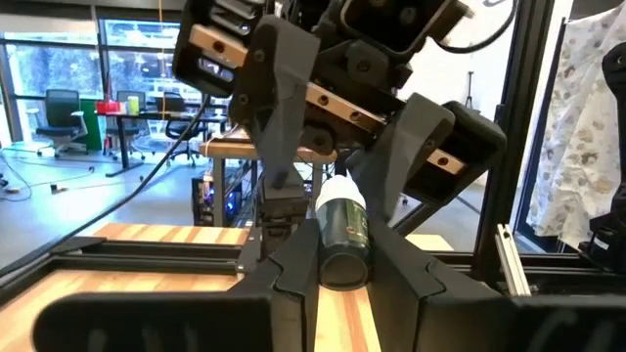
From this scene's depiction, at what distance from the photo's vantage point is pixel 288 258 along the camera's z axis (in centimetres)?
7.4

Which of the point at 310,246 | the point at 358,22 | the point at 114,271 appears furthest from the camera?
the point at 114,271

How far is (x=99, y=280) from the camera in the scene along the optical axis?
50.1 cm

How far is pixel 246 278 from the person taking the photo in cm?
6.7

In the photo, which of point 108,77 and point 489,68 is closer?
point 489,68

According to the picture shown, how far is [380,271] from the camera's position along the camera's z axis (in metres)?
0.086

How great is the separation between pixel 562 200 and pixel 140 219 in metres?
3.396

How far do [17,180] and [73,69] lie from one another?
5.362ft

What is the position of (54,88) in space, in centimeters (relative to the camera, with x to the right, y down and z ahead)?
(-358.5, -124.4, 431.1)

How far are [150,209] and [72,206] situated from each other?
2.740 ft

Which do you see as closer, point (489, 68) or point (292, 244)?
point (292, 244)

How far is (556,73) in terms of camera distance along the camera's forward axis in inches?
92.02

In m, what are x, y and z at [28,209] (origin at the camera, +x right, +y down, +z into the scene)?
(-2.734, 0.295, 2.997)

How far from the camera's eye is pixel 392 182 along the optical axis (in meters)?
0.128

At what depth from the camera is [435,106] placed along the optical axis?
0.520 feet

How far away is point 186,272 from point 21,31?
5547mm

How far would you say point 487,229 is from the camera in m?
0.529
